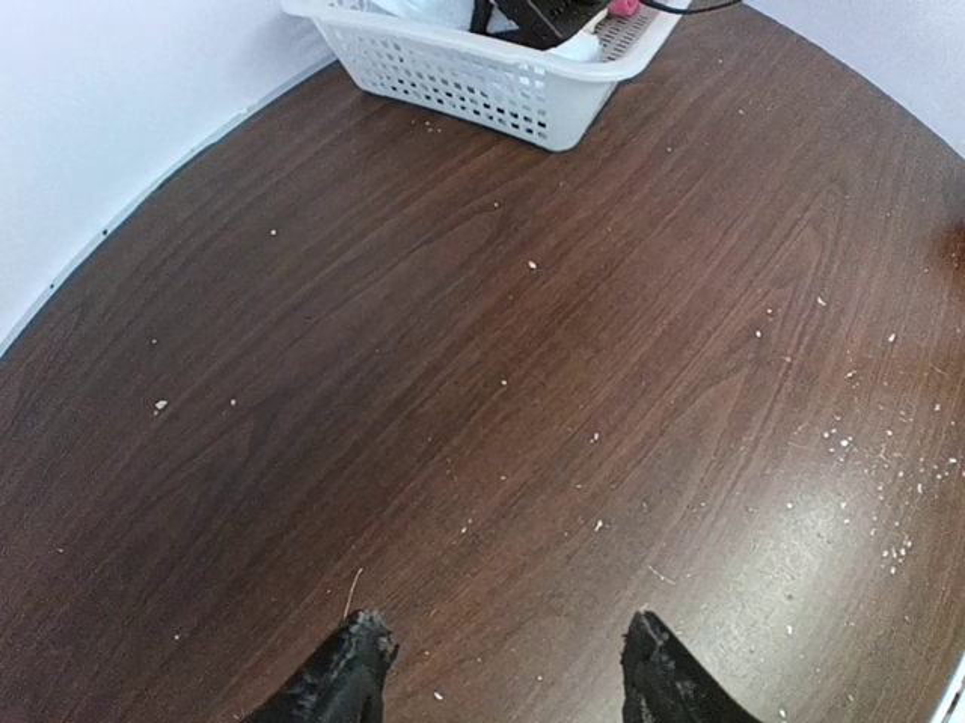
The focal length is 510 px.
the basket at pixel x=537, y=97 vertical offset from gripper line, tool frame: Up 12.9 cm
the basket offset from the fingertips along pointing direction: 26.4 cm
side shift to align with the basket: Right 2.2 cm
